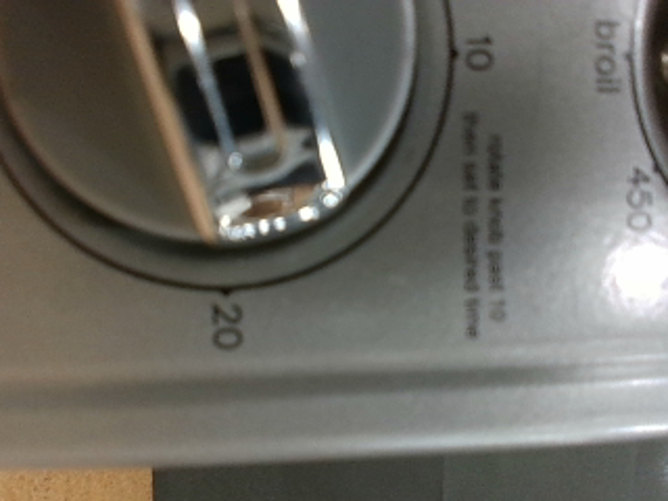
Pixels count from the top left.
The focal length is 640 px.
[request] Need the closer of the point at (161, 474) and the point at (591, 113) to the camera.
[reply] point at (591, 113)
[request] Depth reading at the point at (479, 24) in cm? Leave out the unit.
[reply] 6
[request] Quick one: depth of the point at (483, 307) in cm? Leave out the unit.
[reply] 6
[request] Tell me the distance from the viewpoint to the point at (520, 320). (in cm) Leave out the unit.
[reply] 6
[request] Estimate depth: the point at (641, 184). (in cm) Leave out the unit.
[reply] 6
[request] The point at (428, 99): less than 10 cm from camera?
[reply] Yes.
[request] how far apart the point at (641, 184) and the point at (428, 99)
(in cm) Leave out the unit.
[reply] 2
